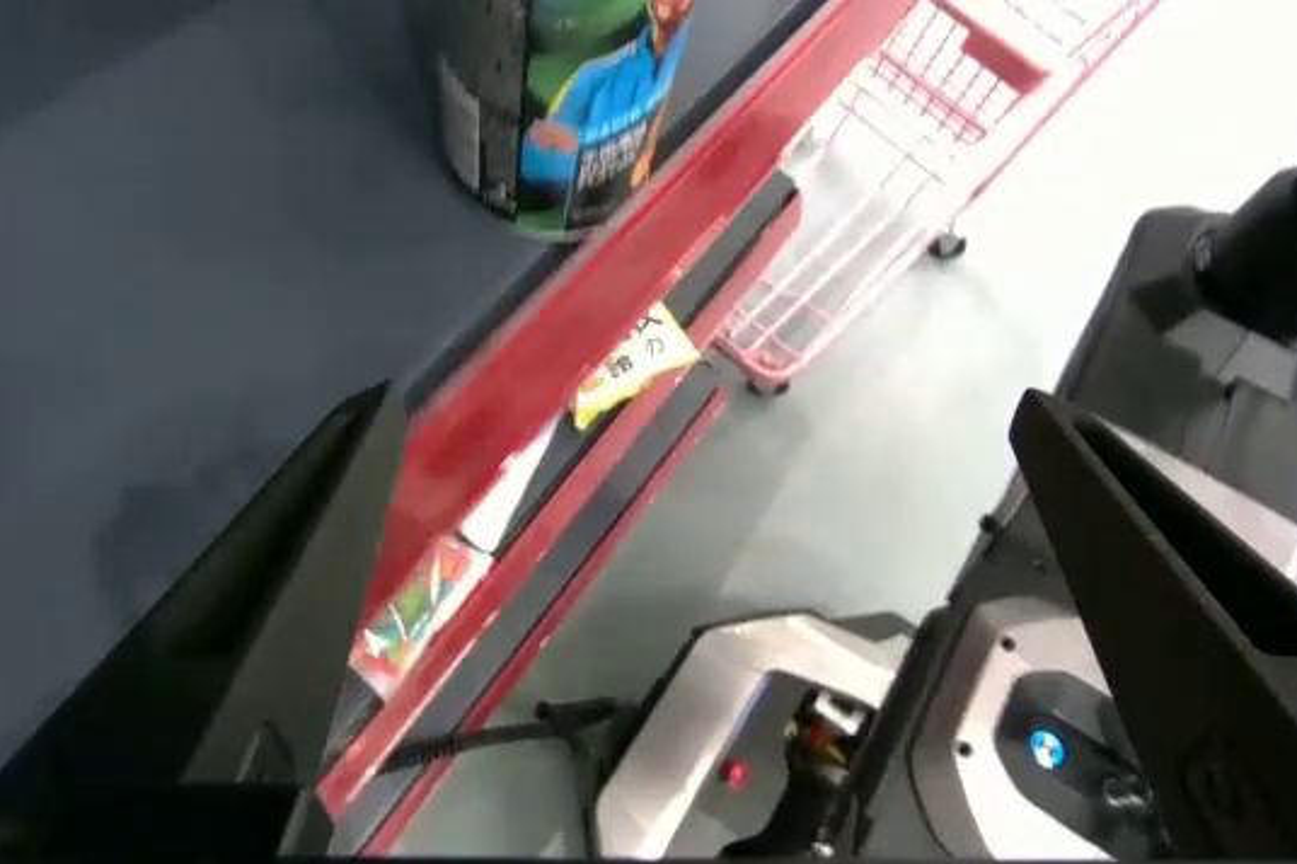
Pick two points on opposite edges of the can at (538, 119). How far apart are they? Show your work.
True span ≈ 6.3 cm
Endpoints: (441, 119), (664, 119)
Apparent span = 664 − 441 = 223 px
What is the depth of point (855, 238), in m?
1.503
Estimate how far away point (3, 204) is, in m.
0.213
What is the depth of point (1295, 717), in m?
0.073
